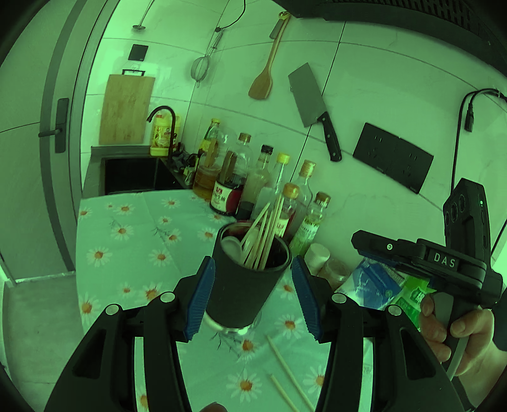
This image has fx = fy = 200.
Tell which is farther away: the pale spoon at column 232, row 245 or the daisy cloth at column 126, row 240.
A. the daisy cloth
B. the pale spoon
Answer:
A
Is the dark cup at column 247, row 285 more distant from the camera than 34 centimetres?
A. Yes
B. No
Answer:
B
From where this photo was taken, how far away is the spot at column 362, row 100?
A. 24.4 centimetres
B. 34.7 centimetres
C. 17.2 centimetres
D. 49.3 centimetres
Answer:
B
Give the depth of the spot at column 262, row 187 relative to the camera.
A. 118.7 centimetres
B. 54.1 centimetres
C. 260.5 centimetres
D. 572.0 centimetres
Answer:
B
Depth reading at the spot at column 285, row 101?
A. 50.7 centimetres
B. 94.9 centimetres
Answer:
A
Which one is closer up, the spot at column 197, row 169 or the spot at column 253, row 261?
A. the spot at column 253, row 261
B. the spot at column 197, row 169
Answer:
A
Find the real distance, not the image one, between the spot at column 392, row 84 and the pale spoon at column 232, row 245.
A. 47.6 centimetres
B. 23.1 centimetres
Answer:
A
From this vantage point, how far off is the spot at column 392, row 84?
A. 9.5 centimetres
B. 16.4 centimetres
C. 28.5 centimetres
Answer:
C
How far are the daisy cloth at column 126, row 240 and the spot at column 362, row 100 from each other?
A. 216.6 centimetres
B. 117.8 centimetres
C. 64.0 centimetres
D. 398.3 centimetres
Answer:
C
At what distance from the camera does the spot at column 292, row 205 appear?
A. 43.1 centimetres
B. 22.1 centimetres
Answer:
A
